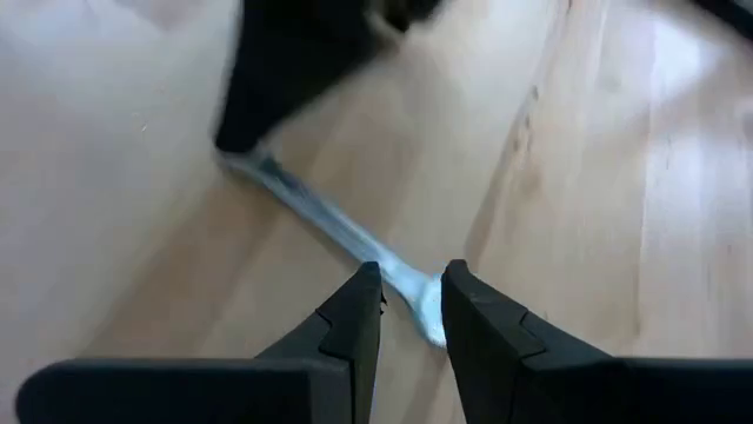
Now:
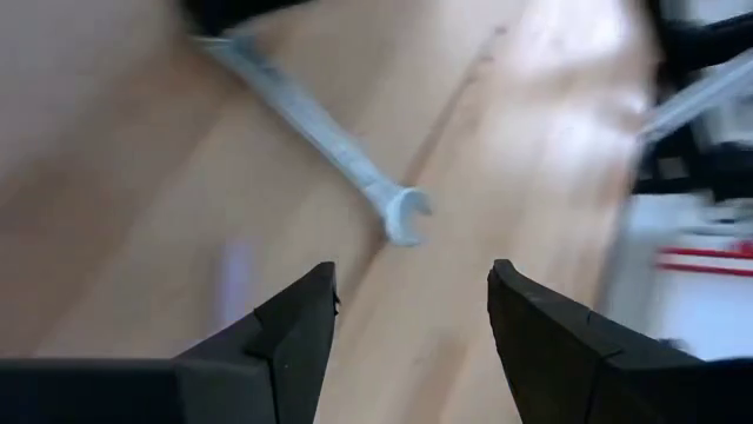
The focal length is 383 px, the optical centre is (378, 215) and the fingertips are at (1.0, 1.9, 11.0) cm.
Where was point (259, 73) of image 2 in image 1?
[286, 188]
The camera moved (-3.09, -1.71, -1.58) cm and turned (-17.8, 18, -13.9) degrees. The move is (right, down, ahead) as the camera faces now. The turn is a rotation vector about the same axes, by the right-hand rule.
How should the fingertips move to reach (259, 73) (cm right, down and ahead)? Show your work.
In image 1: (286, 188)
Lens distortion: small
Corrected for the turn = (286, 188) rotated by (17.8, -18, 13.9) degrees = (156, 4)
Shift in x = 156 - 259 = -103 px
Pixels from centre = 156 - 378 = -222 px
Depth = (focal length * move right - pixels from centre * move ahead) / shift = (383 * (-3.09) - (-222) * (-1.58)) / (-103) = (-1183.47 - 350.76) / (-103) = -1534.23 / (-103) = 14.9 cm
Right of the camera = (x - centre x) * depth / focal length = (259 - 378) * 14.9 / 383 = -4.6 cm
Down from the camera = (y - centre y) * depth / focal length = (73 - 215) * 14.9 / 383 = -5.5 cm
From the fingertips = (right, down, depth) - fingertips = (-4.6, -5.5, 14.9) - (1.0, 1.9, 11.0) = (-5.6, -7.4, 3.9) cm
Between the fingers? no
